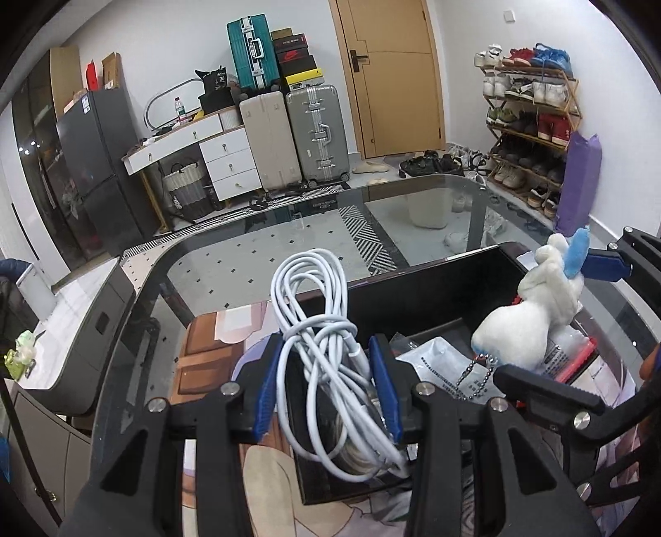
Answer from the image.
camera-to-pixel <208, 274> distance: 39.8 cm
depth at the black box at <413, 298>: 17.7 cm
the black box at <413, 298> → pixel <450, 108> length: 255.1 cm
